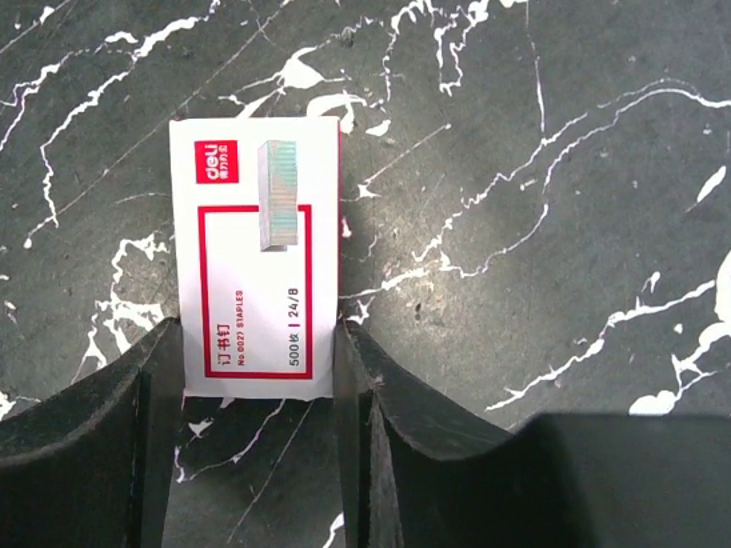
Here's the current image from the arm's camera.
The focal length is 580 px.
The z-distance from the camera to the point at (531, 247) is 16 cm.
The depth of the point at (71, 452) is 6 cm.
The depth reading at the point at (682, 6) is 15 cm.
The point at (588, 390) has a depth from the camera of 16 cm.
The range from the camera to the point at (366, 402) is 9 cm.
